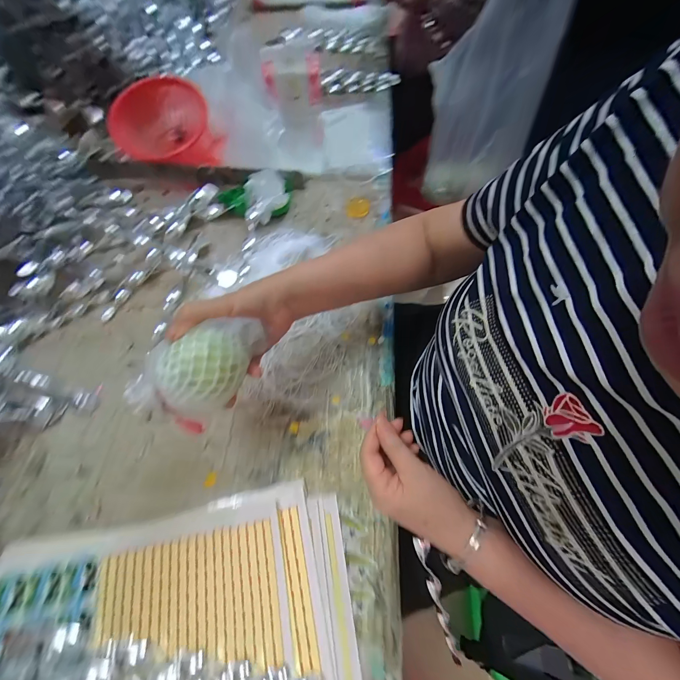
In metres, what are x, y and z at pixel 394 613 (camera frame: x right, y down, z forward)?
(0.054, 0.269, 0.282)

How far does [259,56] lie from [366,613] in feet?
3.307

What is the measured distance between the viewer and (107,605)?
28.1cm

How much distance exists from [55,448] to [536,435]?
527 millimetres

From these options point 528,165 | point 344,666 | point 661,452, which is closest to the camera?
point 661,452

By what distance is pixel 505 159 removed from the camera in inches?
22.59

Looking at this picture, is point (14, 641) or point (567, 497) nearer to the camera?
point (567, 497)

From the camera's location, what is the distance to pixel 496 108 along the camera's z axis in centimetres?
50.9

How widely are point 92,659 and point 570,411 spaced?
0.452 m

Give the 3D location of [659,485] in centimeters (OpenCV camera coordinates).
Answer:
(17.3, 7.9, 15.6)

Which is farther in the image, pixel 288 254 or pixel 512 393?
pixel 288 254

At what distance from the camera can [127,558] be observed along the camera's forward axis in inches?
11.80

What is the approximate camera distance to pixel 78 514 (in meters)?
0.325

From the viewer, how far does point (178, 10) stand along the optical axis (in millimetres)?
697

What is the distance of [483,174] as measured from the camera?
1.963ft

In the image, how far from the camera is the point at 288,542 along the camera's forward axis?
303 millimetres

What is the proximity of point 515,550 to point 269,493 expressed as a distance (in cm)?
24.0

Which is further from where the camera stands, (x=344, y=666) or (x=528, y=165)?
(x=344, y=666)

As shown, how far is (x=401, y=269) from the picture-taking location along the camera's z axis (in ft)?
1.086

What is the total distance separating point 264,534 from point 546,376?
307mm

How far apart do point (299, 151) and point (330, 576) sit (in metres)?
0.928

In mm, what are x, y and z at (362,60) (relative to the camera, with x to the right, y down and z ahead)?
(63, -760, 782)

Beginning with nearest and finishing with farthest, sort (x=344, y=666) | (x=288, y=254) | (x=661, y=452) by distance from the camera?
1. (x=661, y=452)
2. (x=344, y=666)
3. (x=288, y=254)
